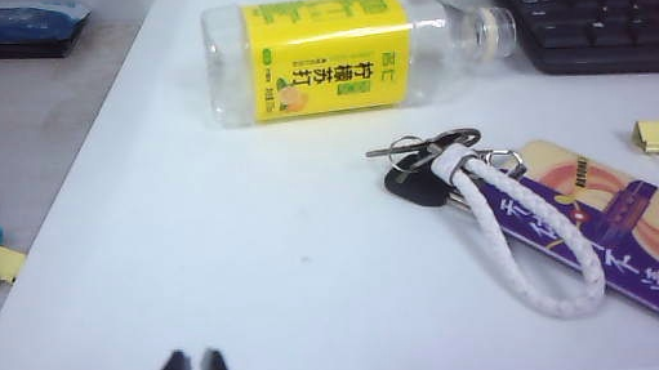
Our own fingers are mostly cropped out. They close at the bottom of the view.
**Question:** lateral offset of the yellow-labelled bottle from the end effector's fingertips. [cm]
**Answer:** Right 4.6cm

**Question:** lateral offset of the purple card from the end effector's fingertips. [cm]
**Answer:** Right 14.4cm

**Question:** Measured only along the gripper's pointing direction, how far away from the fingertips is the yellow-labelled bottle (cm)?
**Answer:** 22.1cm

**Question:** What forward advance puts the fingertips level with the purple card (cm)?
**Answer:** 12.7cm

